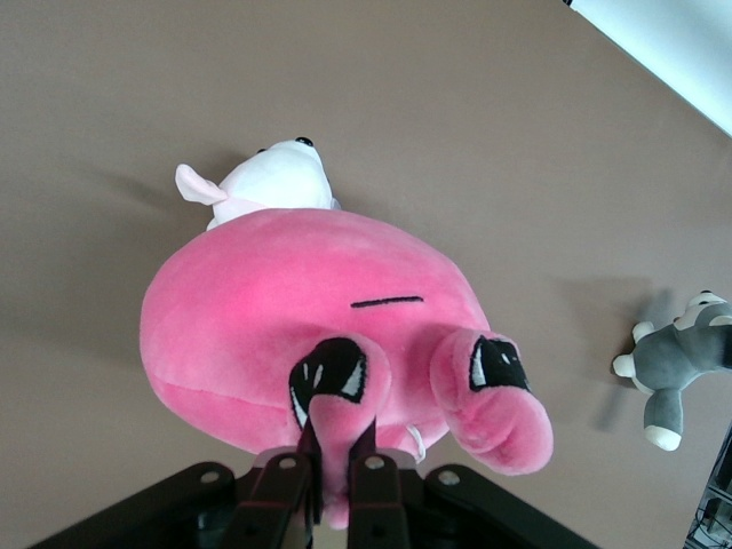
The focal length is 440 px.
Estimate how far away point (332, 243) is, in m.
0.19
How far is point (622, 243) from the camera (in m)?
0.73
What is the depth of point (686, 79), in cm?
70.3
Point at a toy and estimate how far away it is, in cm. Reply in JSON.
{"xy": [283, 176], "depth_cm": 36.1}
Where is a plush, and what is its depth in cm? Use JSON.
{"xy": [291, 317], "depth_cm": 17.5}
